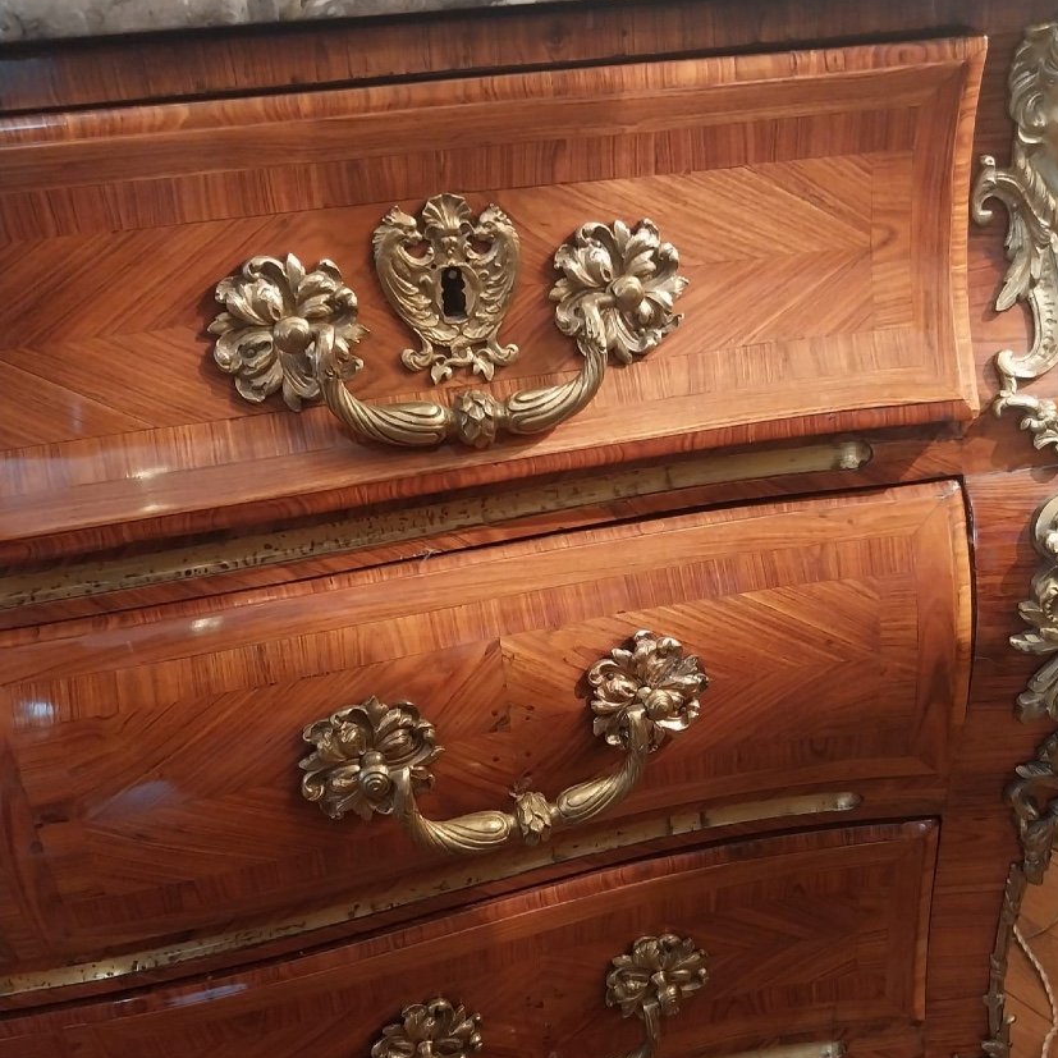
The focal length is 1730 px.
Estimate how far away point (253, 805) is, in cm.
83.9
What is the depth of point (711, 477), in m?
0.88
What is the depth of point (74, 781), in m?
0.81
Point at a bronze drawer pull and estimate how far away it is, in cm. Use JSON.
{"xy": [416, 282], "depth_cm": 79.8}
